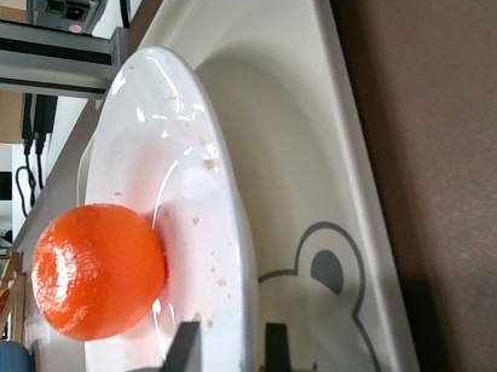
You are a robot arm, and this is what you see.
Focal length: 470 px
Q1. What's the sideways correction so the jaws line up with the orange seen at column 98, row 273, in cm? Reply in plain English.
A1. Taken left-right from the claw, the orange seen at column 98, row 273 is located 7.2 centimeters left.

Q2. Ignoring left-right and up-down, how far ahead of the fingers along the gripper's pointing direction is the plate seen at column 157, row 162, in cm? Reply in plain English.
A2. Along where the gripper points, the separation between its tips and the plate seen at column 157, row 162 is 10.3 centimeters.

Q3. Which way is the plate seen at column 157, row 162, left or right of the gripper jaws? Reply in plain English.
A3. To line up with the plate seen at column 157, row 162, the gripper must shift left.

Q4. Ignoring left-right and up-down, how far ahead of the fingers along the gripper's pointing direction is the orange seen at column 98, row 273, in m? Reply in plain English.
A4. Projected onto the approach axis, the distance from the fingertips to the orange seen at column 98, row 273 comes to 0.072 meters.

